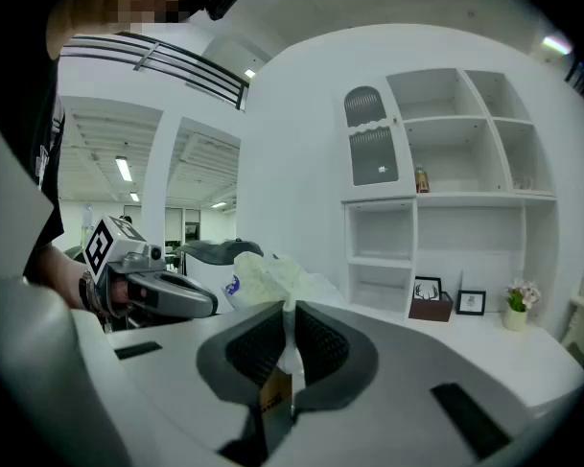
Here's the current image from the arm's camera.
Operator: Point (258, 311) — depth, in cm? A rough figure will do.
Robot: 9
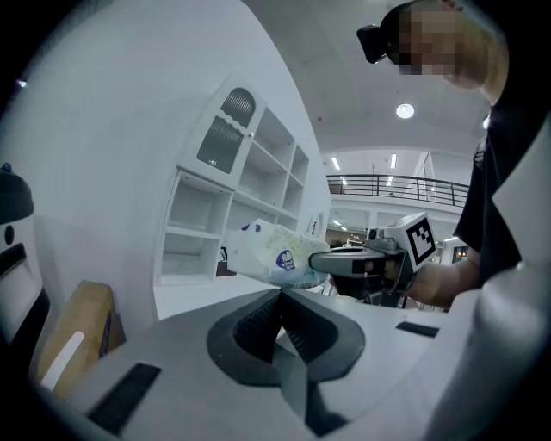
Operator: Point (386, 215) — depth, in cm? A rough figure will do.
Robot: 338
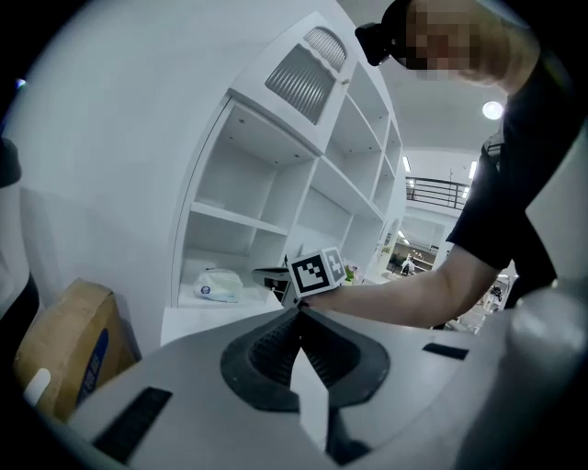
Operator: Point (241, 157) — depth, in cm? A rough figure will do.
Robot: 46
